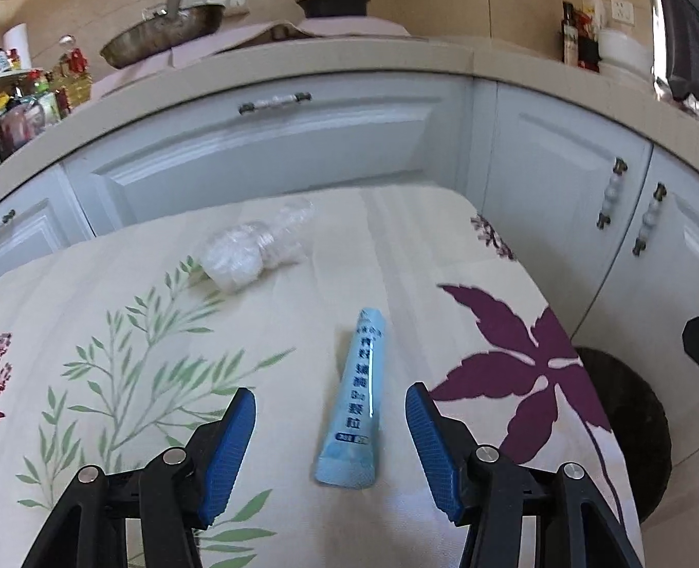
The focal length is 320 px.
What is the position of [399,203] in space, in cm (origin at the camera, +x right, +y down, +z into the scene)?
(4.7, -7.6, 28.7)

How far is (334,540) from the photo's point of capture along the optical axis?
0.294 ft

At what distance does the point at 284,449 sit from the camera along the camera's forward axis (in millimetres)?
120

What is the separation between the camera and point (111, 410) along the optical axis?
13.0 cm

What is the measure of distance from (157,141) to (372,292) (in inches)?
17.89

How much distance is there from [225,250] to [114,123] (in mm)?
401

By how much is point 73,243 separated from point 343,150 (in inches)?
21.22

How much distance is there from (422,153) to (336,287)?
1.693ft

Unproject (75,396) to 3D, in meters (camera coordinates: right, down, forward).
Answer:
(-0.175, 0.067, 0.134)

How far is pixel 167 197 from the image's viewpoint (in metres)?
0.469

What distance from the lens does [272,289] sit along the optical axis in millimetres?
201

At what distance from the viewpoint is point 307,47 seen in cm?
39.0

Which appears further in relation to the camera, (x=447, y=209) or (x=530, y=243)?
(x=530, y=243)

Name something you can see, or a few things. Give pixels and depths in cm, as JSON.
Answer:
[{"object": "blue sachet", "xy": [356, 402], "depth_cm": 12.6}, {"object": "tablecloth", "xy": [120, 289], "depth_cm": 21.5}]

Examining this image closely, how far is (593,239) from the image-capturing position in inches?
15.67

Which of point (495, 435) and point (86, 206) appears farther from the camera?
point (86, 206)

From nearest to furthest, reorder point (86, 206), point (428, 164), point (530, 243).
point (86, 206) → point (530, 243) → point (428, 164)

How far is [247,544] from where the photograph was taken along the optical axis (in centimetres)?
8.7
